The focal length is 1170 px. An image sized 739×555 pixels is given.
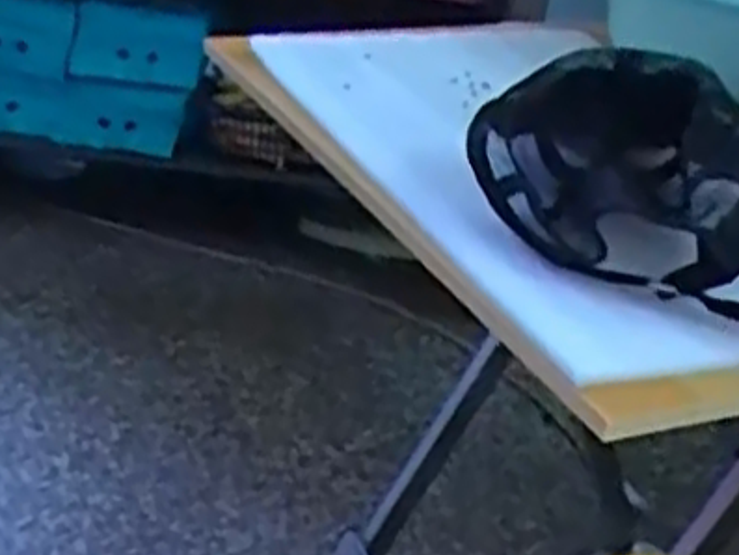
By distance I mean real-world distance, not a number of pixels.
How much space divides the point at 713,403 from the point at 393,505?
59.7cm

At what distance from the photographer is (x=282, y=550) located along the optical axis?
1238 mm

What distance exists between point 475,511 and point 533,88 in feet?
2.536

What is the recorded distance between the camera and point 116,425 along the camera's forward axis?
139.4cm

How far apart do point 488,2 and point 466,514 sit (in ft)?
2.398

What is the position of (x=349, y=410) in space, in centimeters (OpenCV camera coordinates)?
(-2.7, 17.6, 155.0)

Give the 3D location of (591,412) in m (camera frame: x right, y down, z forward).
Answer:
(0.105, 0.065, 0.569)

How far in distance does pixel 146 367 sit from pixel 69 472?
0.807ft

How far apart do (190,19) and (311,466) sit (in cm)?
69.0

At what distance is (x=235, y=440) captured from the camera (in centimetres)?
140.4

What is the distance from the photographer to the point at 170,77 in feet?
5.707

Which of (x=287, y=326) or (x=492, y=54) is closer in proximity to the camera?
(x=492, y=54)

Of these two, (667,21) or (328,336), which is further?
(328,336)

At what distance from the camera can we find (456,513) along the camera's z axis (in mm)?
1391

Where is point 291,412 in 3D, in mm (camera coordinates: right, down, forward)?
(-97, 168, 1452)

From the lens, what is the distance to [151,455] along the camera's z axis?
1.358 meters

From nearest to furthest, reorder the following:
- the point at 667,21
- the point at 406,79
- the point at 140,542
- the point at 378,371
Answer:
the point at 406,79 → the point at 667,21 → the point at 140,542 → the point at 378,371

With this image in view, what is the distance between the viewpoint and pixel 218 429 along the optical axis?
141.7 centimetres

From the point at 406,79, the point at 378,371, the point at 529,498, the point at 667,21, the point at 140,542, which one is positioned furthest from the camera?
the point at 378,371

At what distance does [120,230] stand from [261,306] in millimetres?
293

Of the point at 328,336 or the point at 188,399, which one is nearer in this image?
the point at 188,399

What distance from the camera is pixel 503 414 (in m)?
1.483

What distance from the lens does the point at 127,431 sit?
4.568 ft
